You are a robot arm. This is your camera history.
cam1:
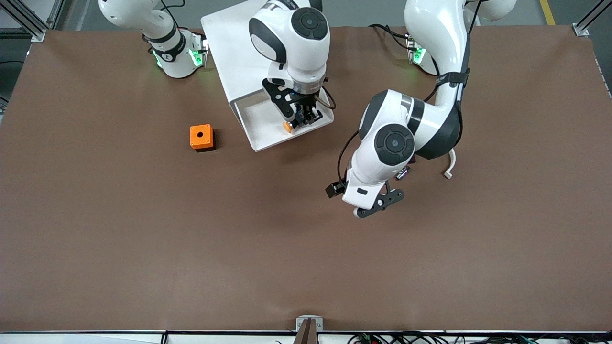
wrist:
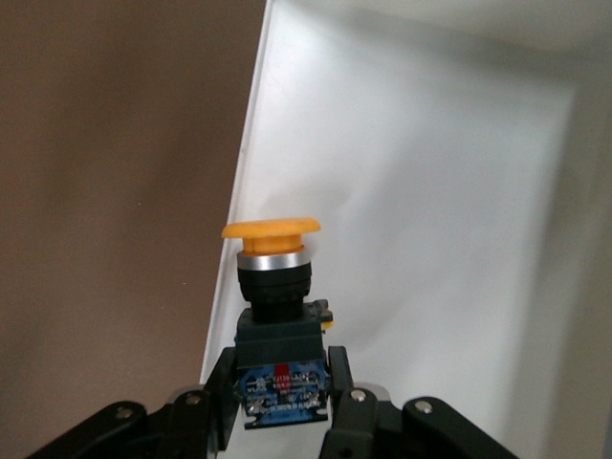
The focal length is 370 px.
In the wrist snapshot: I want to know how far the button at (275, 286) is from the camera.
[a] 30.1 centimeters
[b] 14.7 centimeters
b
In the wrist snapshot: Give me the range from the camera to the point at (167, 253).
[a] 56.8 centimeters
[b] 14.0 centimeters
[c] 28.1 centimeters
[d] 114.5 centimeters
c
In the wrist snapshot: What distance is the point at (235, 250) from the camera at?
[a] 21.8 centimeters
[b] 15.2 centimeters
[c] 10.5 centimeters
a
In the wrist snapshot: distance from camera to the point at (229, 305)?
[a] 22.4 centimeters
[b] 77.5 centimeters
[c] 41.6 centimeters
a
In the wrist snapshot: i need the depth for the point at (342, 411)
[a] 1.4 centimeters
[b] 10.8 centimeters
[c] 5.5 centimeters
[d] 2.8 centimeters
b
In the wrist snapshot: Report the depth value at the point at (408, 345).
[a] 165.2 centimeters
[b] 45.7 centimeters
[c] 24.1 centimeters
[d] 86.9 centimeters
c
